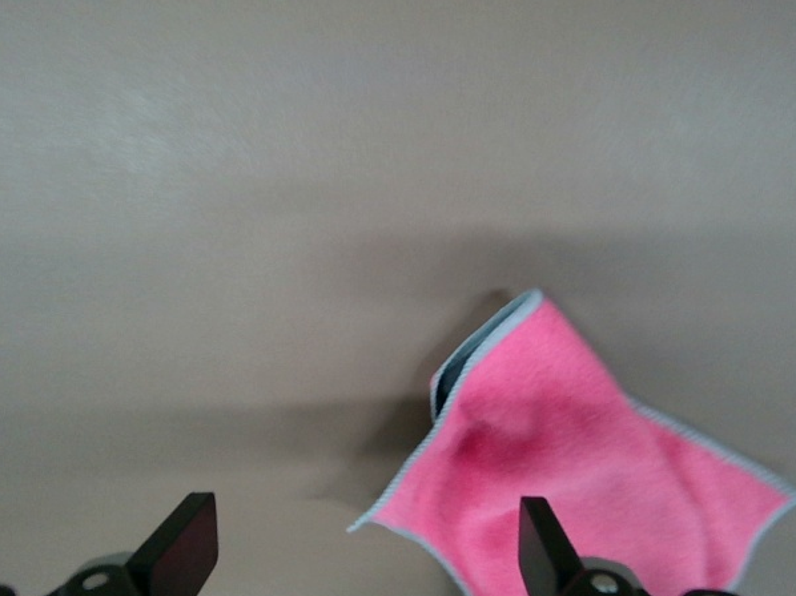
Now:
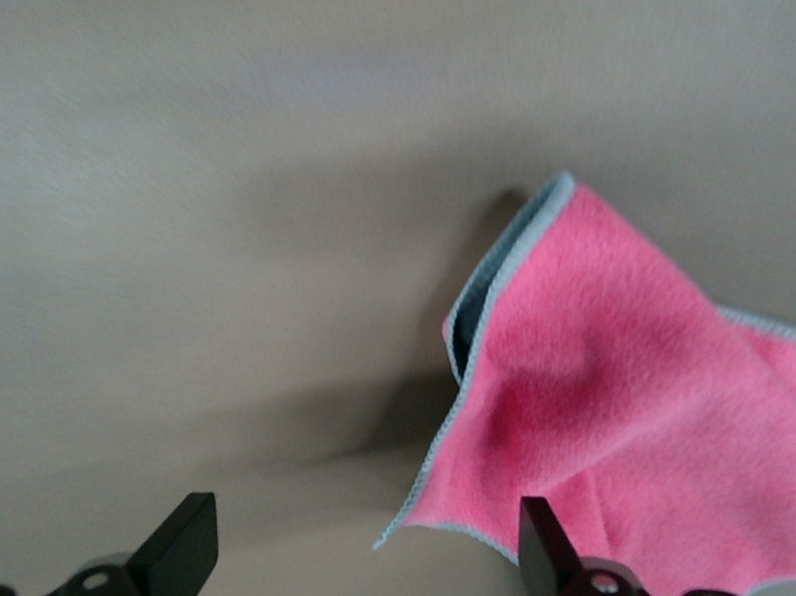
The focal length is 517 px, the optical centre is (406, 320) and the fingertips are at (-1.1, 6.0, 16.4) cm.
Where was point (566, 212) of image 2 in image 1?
[531, 317]
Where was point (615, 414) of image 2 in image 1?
[543, 469]
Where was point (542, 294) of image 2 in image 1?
[506, 370]
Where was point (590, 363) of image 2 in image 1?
[532, 428]
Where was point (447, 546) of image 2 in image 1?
[401, 550]
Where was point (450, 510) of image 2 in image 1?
[409, 520]
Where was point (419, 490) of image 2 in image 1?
[389, 496]
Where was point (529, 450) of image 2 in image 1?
[477, 484]
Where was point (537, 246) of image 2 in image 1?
[507, 337]
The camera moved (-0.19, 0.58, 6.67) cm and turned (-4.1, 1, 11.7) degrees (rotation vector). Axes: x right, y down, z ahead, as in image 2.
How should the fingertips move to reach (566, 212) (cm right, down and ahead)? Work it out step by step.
Match in image 1: (531, 317)
Lens distortion: small
With the camera's turn undone = (531, 317) rotated by (4.1, -1, -11.7) degrees = (515, 256)
Disparity in x = 515 - 566 = -51 px
Pixels from centre = 515 - 406 = 109 px
Depth = (focal length × move right - pixels from centre × move ahead) / disparity = (517 × (-0.19) - 109 × 6.67) / (-51) = (-98.23 - 727.03) / (-51) = -825.26 / (-51) = 16.2 cm
Right of the camera = (x - centre x) × depth / focal length = (566 - 406) × 16.2 / 517 = 5.0 cm
Down from the camera = (y - centre y) × depth / focal length = (212 - 320) × 16.2 / 517 = -3.4 cm
From the fingertips = (right, down, depth) - fingertips = (5.0, -3.4, 16.2) - (-1.1, 6.0, 16.4) = (6.1, -9.4, -0.2) cm
Between the fingers? no
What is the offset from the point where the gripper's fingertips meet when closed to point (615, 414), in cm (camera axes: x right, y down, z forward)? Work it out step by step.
Match in image 1: (543, 469)
Lens distortion: small
With the camera's turn undone = (543, 469) rotated by (4.1, -1, -11.7) degrees = (554, 400)
Disparity in x = 554 - 615 = -61 px
Pixels from centre = 554 - 406 = 148 px
Depth = (focal length × move right - pixels from centre × move ahead) / disparity = (517 × (-0.19) - 148 × 6.67) / (-61) = (-98.23 - 987.16) / (-61) = -1085.39 / (-61) = 17.8 cm
Right of the camera = (x - centre x) × depth / focal length = (615 - 406) × 17.8 / 517 = 7.2 cm
Down from the camera = (y - centre y) × depth / focal length = (414 - 320) × 17.8 / 517 = 3.2 cm
From the fingertips = (right, down, depth) - fingertips = (7.2, 3.2, 17.8) - (-1.1, 6.0, 16.4) = (8.3, -2.8, 1.4) cm
Between the fingers? no
